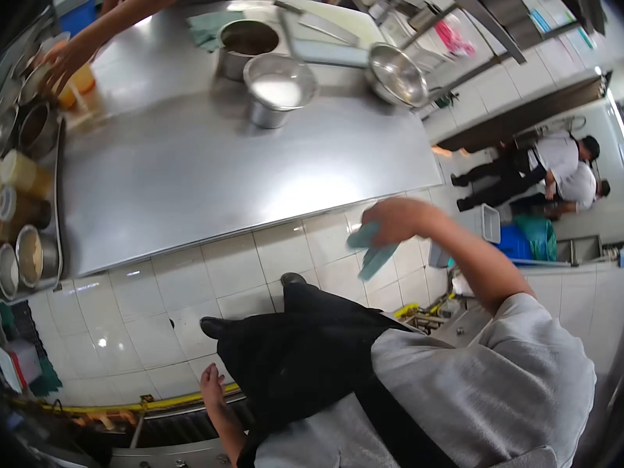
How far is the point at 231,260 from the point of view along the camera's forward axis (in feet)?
3.949

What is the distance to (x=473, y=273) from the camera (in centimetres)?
32.8

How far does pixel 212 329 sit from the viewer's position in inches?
39.37

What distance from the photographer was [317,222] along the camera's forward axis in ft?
4.661

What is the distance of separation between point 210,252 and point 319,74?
3.172 feet

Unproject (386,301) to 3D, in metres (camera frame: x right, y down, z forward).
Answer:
(0.517, 0.473, 1.579)

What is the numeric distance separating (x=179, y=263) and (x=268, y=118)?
3.081 feet

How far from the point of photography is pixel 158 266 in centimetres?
104.3

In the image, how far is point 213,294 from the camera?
1141 millimetres

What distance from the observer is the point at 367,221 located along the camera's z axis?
1.477ft

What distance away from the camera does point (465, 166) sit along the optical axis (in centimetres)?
210.3

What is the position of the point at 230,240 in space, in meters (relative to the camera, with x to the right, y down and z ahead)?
(-0.430, 0.038, 1.209)

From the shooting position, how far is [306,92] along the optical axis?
44.0cm

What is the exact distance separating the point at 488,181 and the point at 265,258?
2.082m

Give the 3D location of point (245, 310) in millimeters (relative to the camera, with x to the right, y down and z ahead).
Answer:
(-358, 415, 1213)

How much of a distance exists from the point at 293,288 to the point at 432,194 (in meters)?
1.547

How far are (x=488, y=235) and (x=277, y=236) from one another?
1.582 m

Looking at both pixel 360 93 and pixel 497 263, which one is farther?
pixel 360 93

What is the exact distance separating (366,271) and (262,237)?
35.51 inches
